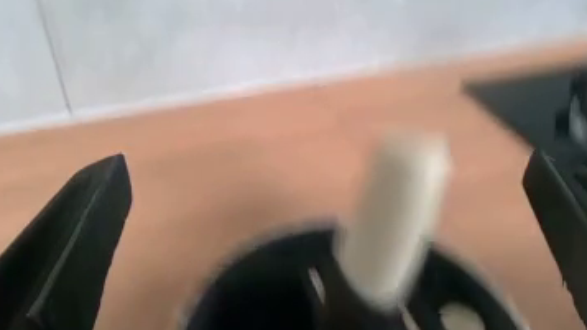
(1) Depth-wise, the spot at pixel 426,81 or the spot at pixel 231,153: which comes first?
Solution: the spot at pixel 231,153
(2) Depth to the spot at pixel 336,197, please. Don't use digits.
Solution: five hundred sixty-eight millimetres
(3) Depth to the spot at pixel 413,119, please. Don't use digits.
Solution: seven hundred fifteen millimetres
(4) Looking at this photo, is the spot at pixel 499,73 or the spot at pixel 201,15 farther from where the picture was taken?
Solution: the spot at pixel 499,73
